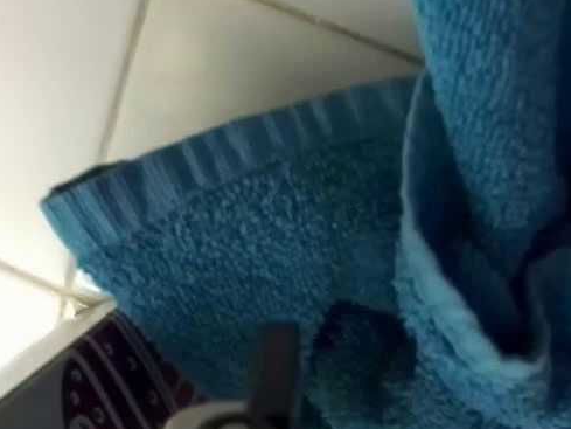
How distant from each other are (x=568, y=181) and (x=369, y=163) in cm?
5.0

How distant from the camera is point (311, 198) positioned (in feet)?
0.675

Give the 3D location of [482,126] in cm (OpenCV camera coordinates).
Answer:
(4.1, -1.8, 17.8)

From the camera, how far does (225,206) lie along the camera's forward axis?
0.204m

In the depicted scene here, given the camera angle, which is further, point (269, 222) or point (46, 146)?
point (46, 146)

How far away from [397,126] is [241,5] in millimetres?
65

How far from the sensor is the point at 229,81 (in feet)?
0.836

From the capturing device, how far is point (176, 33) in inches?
10.05

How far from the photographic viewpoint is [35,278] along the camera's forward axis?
0.950ft

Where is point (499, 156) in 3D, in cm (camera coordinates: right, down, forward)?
(4.5, -1.2, 18.0)

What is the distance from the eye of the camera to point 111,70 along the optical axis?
26.4 centimetres

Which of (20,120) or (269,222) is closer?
(269,222)

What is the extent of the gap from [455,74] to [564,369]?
0.248 ft

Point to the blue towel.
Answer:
[496,39]

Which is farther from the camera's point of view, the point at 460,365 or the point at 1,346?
the point at 1,346

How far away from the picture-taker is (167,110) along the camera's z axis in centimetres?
26.2

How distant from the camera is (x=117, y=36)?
0.261 metres

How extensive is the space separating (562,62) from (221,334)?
107 millimetres
